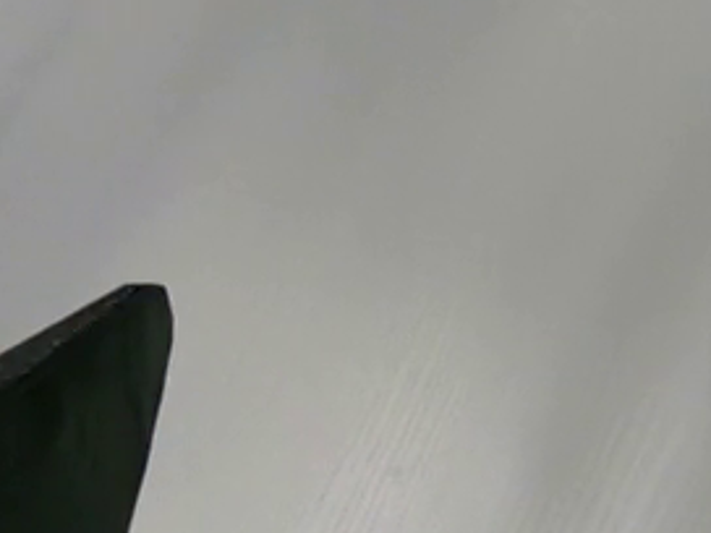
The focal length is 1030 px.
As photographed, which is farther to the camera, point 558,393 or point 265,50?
point 265,50

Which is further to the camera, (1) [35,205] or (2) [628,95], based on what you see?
(1) [35,205]

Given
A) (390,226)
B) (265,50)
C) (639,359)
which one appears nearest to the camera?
(639,359)

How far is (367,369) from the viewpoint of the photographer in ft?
1.45

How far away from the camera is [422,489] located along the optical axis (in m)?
0.42

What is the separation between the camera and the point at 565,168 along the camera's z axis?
0.42m

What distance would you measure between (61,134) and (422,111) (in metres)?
0.20

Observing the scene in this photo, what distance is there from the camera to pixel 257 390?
0.46m

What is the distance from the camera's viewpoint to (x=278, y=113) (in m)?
0.49

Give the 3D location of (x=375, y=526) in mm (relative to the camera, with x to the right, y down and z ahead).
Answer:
(9, 104, 426)

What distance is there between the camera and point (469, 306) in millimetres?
430

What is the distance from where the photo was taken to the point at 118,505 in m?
0.14

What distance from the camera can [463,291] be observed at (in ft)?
1.42

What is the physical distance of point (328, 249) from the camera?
1.517 feet

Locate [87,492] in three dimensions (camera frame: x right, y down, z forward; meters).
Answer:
(-0.031, 0.026, 0.125)

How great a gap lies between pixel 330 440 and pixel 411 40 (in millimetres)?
183

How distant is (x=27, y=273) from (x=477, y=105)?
241mm

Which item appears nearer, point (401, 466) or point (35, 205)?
point (401, 466)

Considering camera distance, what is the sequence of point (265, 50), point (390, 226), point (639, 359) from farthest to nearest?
point (265, 50)
point (390, 226)
point (639, 359)

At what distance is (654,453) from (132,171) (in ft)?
0.93

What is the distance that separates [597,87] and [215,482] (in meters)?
0.24

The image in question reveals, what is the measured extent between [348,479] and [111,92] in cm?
23.6

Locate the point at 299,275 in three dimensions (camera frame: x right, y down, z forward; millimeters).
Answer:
(-24, 3, 465)
